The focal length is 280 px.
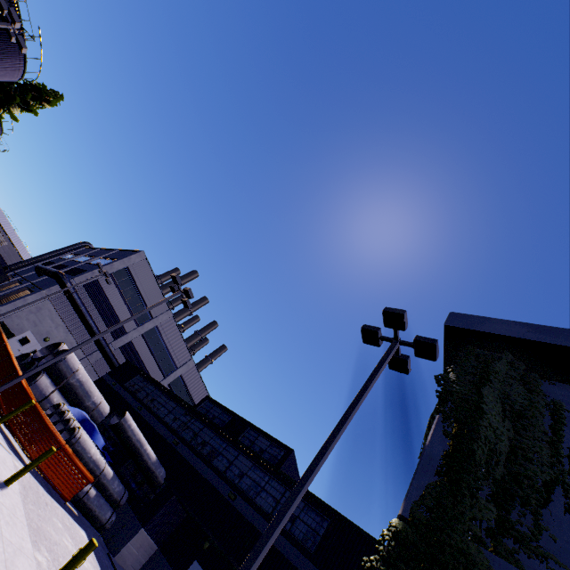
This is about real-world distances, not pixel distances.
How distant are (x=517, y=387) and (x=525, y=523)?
8.79 ft

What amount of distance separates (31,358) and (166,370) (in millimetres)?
18561

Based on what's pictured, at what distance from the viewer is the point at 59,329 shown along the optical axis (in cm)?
2830

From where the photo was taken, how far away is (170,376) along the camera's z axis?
1474 inches

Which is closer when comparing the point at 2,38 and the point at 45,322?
the point at 2,38

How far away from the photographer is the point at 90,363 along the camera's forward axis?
30.4 m

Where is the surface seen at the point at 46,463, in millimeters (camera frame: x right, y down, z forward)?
(-10044, 7529, 12016)

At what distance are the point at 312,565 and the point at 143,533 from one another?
9.20 m

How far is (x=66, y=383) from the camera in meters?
18.8

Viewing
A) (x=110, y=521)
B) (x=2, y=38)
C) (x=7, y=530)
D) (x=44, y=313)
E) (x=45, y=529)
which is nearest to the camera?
(x=7, y=530)

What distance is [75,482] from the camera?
1284cm

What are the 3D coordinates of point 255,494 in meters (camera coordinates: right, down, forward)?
(-1.60, 11.25, 15.28)

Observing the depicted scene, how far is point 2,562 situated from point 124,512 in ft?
43.7

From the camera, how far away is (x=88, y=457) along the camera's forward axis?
1459cm

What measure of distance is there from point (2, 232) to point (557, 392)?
8278 centimetres

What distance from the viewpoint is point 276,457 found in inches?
794

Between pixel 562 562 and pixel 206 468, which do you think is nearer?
pixel 562 562

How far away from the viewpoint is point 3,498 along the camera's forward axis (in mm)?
7215

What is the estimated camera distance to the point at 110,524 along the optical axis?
1431 cm

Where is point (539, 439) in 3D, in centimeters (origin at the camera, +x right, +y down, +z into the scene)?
(525, 319, 589)

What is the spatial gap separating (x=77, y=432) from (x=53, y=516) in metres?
4.50

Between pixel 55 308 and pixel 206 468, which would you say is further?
pixel 55 308

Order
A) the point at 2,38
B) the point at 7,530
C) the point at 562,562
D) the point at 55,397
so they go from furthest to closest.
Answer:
1. the point at 2,38
2. the point at 55,397
3. the point at 7,530
4. the point at 562,562
